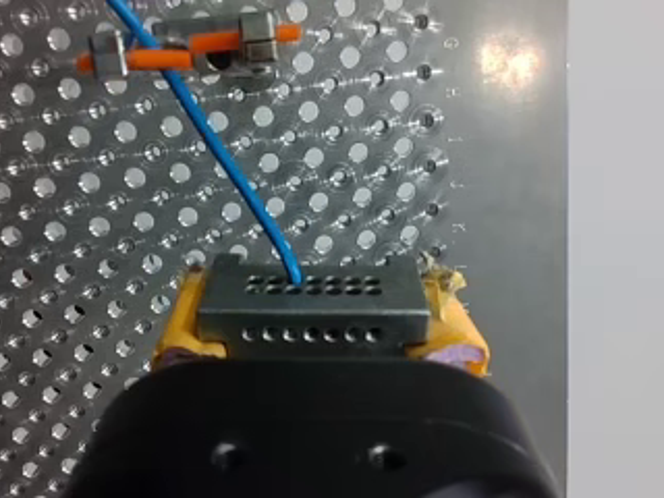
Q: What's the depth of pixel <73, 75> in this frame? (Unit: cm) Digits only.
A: 26.4
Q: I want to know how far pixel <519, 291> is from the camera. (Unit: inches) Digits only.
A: 11.9
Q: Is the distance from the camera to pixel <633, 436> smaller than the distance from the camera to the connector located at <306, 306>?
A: No
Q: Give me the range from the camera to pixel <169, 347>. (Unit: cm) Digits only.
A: 11.8
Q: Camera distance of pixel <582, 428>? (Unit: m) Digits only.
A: 0.328
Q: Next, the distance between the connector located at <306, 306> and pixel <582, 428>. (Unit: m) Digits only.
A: 0.263
